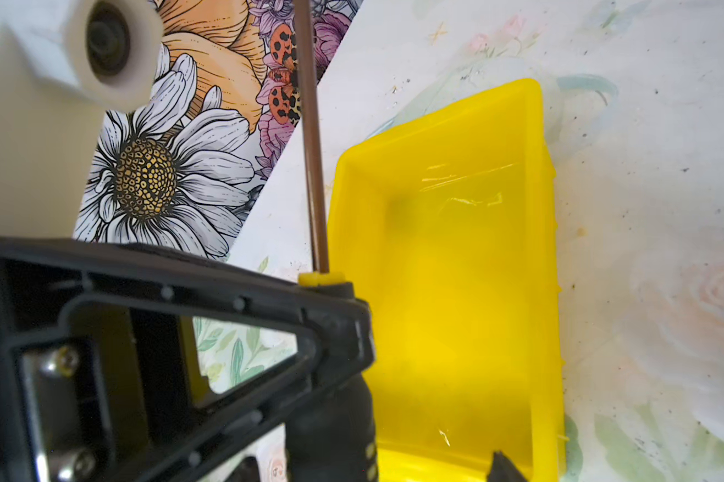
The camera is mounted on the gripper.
In the gripper's frame, what is the left/right and up/down move toward the black handle in inches? Tell me briefly. Answer: It needs 0.3 inches left and 0.1 inches up.
How far to the side of the end effector does the bin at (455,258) lie in inches? Tell me briefly. Answer: My estimate is 2.9 inches right.
How far ahead, along the approach direction, is the bin from the gripper fingers in inches? Tell me briefly. Answer: Around 8.7 inches forward.
